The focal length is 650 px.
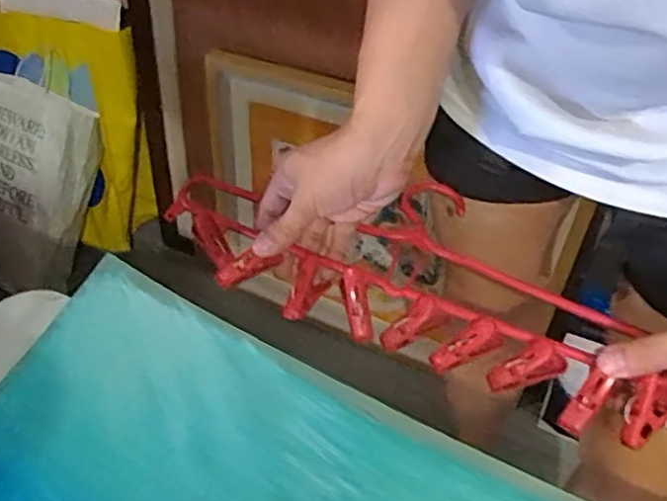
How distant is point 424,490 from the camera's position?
41.7 cm

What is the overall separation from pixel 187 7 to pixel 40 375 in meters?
0.695

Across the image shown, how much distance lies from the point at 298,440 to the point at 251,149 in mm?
712

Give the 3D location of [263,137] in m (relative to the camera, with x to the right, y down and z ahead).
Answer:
(-0.116, -0.185, 1.052)

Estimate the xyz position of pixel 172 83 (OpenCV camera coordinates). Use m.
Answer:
(-0.283, -0.293, 1.107)

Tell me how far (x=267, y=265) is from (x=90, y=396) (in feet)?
0.524

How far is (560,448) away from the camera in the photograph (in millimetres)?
1107

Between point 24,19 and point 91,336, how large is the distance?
1082mm

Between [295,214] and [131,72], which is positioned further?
[131,72]

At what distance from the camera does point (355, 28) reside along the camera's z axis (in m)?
0.993

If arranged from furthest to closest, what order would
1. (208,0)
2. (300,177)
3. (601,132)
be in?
(208,0) → (300,177) → (601,132)

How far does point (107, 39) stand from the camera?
45.29 inches

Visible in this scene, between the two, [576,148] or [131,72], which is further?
[131,72]

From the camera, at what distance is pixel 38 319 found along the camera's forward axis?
50.1cm

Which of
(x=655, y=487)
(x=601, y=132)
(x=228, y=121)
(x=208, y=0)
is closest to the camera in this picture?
(x=601, y=132)

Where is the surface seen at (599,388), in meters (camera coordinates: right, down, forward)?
(0.171, 0.089, 0.443)

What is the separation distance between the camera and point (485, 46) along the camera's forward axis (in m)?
0.430

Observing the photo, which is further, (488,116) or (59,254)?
(59,254)

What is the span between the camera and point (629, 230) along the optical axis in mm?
491

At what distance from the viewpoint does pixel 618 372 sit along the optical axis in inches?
16.98

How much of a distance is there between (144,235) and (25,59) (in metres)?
0.439

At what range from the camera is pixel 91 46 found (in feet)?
3.817

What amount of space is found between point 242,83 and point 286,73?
0.228 feet
